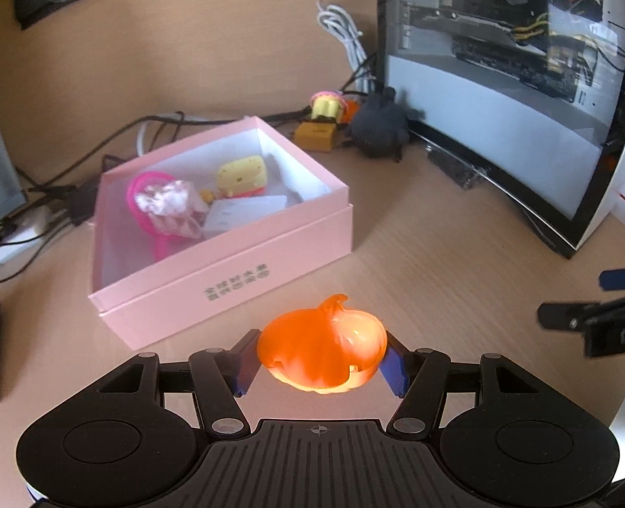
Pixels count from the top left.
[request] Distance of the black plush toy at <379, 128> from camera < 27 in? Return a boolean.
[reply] true
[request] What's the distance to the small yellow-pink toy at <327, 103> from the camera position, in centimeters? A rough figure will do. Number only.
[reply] 40
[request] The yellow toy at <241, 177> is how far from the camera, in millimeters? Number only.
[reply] 314
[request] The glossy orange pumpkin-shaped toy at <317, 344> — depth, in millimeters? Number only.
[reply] 124
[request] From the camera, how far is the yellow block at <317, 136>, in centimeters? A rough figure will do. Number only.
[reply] 38
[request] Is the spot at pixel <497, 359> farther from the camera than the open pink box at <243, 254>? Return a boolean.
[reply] false
